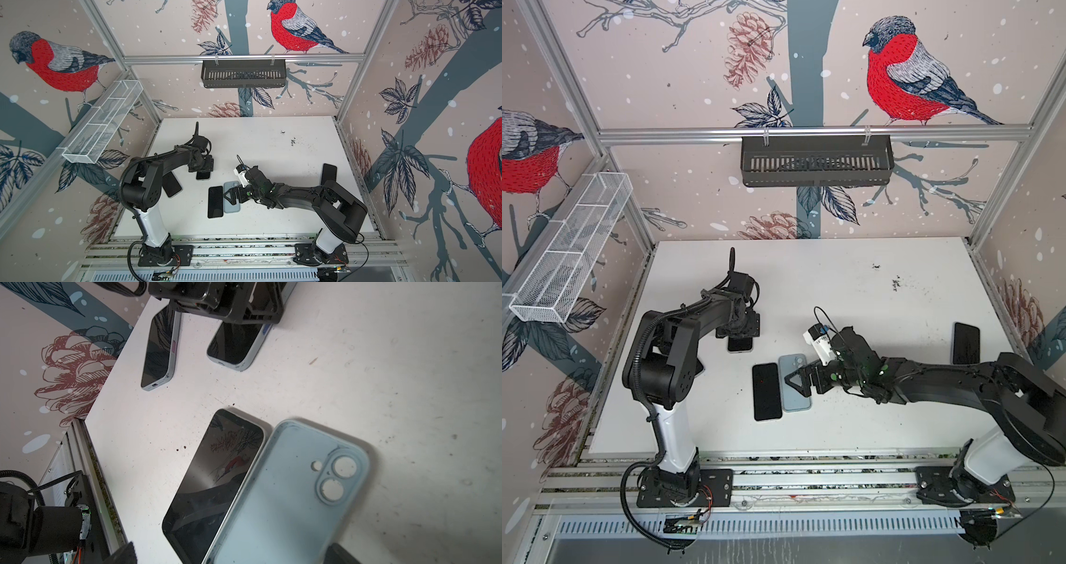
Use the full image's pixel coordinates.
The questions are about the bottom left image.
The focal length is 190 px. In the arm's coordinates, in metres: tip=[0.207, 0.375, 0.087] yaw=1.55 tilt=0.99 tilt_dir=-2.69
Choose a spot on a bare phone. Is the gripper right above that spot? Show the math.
Bare phone: pixel (212, 488)
Where the gripper would land: (282, 542)
Error right in the picture ≈ -0.065 m
Error up in the picture ≈ 0.045 m
Picture right, in the arm's axes = (cos(yaw), sin(yaw)) = (cos(1.55), sin(1.55)) = (0.021, 1.000)
Picture up, in the arm's axes = (-sin(yaw), cos(yaw)) = (-1.000, 0.021)
Move = error right × picture right + error up × picture up = -0.065 × (0.021, 1.000) + 0.045 × (-1.000, 0.021) = (-0.046, -0.064) m
Goal = tip + move = (0.207, 0.375) + (-0.046, -0.064) = (0.161, 0.311) m
Length of the move = √((-0.046)² + (-0.064)²) = 0.079 m
Lined up (within 0.02 m)? 0.079 ≥ 0.02, so no
